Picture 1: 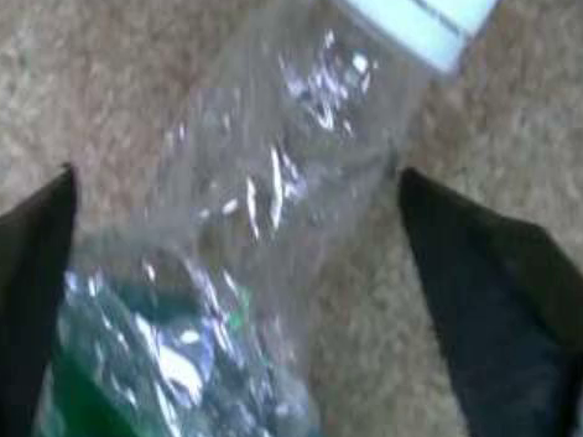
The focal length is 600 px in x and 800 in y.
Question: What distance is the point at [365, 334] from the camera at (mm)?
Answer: Estimated at 147 millimeters.

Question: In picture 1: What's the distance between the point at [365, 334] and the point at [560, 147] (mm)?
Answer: That's roughly 51 millimeters.

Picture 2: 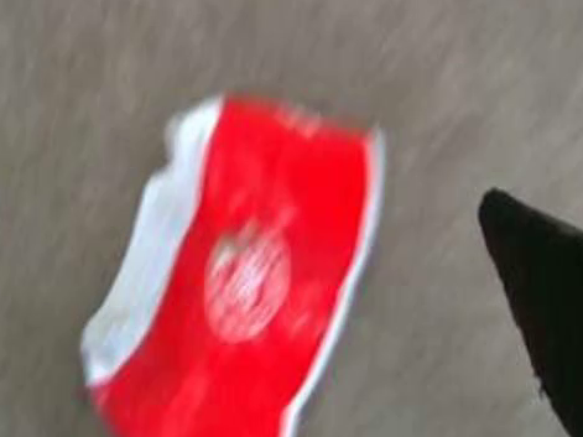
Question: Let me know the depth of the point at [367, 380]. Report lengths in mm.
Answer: I'd say 314 millimeters.

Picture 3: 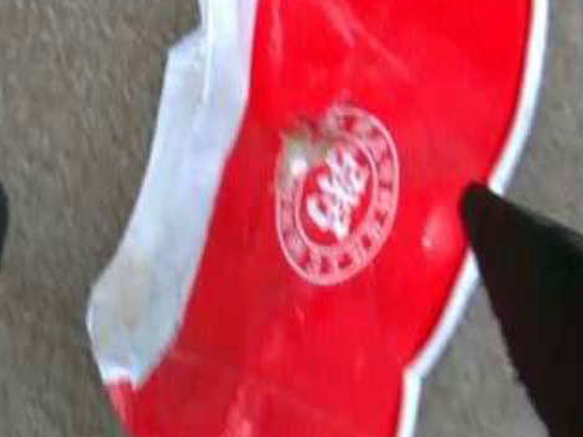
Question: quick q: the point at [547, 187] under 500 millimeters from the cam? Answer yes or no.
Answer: Yes.

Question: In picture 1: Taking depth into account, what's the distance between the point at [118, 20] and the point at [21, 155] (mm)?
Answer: I get 41 millimeters.

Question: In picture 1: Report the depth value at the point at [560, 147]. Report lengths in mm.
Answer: About 130 millimeters.

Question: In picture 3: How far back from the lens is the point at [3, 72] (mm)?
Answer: It's 196 millimeters away.

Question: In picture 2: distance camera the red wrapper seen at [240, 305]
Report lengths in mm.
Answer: Estimated at 252 millimeters.

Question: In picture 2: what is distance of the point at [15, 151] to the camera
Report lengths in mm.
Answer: Somewhere near 291 millimeters.

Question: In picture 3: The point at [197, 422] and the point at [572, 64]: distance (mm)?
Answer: Estimated: 151 millimeters.

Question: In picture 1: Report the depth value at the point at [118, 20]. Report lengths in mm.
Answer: Looks like 140 millimeters.

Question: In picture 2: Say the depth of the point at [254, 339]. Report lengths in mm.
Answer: 253 millimeters.

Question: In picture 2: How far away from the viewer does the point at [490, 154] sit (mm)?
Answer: It's 334 millimeters away.

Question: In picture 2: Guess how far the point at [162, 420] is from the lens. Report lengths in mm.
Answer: Roughly 242 millimeters from the viewpoint.

